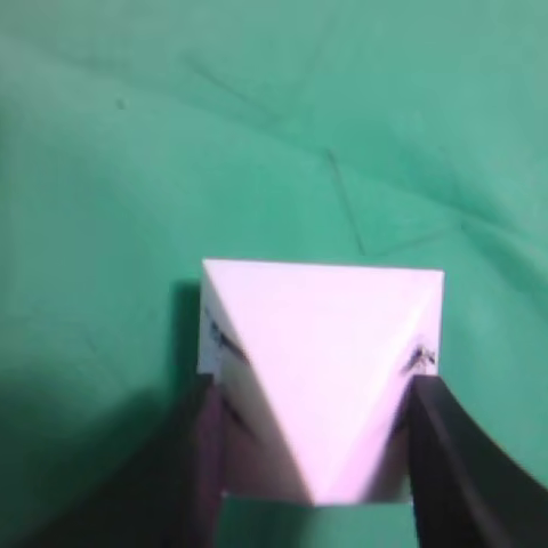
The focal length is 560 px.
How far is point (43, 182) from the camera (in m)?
0.179
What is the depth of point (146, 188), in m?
0.175
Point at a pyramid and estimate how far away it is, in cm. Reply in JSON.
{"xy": [313, 348], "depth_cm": 11.9}
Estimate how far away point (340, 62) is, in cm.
16.9
